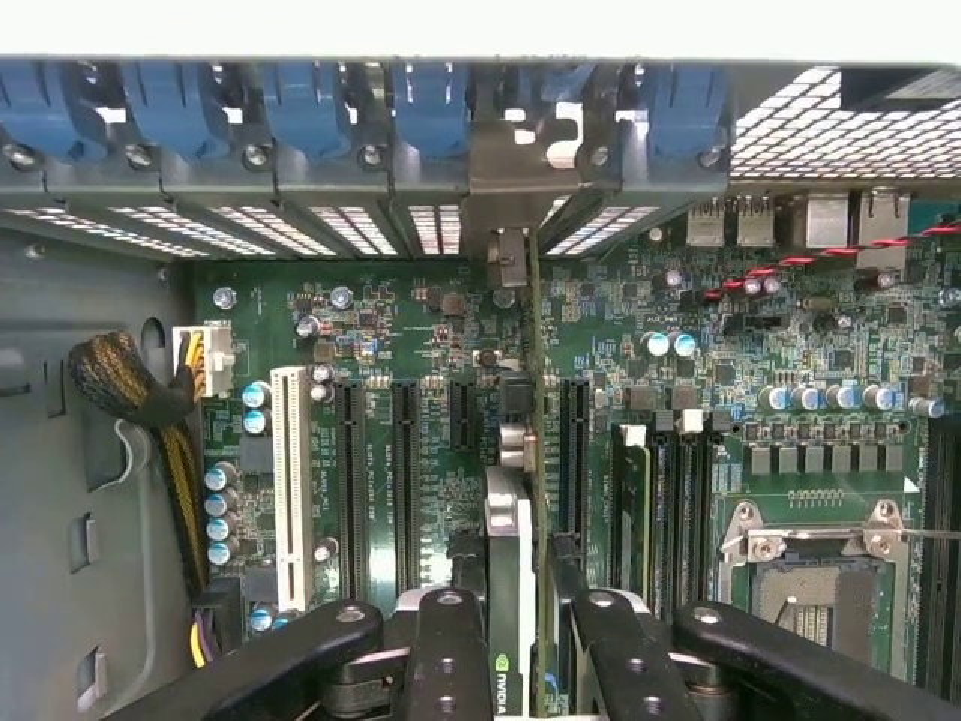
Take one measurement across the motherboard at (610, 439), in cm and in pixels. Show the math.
Actual size ≈ 27.5 cm
Edge pixels: (203, 414), (924, 459)
Size in the image = √((924 - 203)² + (459 - 414)²) = 722 px
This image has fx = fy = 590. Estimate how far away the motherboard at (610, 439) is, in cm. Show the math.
Distance from the camera = focal length × actual size / size in the image = 590 × 27.5 / 722 = 22.5 cm
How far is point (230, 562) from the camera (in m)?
0.217
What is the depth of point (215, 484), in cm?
21.0
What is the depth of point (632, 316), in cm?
21.9
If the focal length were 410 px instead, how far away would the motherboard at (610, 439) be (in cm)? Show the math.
Distance from the camera = focal length × actual size / size in the image = 410 × 27.5 / 722 = 15.6 cm
